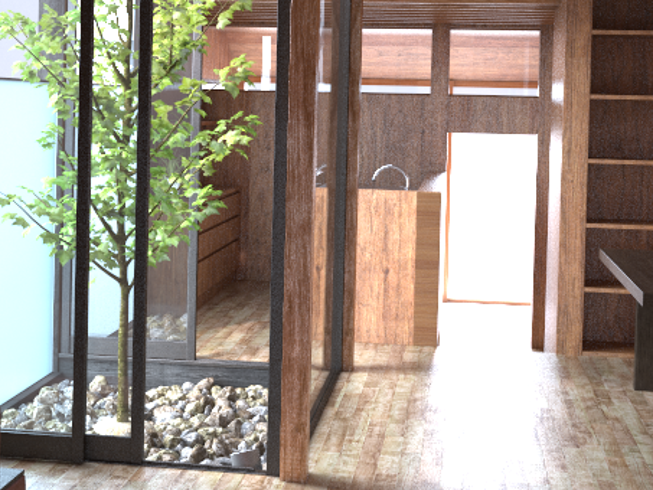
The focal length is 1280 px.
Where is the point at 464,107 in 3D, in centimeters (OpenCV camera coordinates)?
(109, -109, 1013)

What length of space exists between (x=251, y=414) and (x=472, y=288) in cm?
622

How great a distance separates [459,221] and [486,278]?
0.61 m

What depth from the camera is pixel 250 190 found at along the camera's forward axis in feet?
34.1

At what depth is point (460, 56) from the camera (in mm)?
10148

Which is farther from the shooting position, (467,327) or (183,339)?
(467,327)

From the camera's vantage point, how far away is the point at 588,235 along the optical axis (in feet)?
26.4

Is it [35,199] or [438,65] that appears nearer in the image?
[35,199]

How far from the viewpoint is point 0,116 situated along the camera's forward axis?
196 inches

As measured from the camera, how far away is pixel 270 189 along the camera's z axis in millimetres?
10363

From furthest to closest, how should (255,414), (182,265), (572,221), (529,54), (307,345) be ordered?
1. (529,54)
2. (572,221)
3. (182,265)
4. (255,414)
5. (307,345)

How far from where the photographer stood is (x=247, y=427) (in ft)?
20.4

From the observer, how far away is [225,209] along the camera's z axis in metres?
9.71

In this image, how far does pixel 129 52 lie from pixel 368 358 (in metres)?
3.01

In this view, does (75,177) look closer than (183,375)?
Yes

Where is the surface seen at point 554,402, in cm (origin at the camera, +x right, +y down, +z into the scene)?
(112, 77, 648)

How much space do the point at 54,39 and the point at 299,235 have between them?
124 cm

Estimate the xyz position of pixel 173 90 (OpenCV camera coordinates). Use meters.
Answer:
(-0.85, -0.86, 7.01)

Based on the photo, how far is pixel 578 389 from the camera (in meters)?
6.80

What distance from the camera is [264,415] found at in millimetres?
6565

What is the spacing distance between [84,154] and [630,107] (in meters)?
4.12

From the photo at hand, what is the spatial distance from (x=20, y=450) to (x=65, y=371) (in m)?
0.37

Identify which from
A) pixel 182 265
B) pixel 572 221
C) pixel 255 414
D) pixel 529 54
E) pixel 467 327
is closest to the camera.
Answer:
pixel 255 414
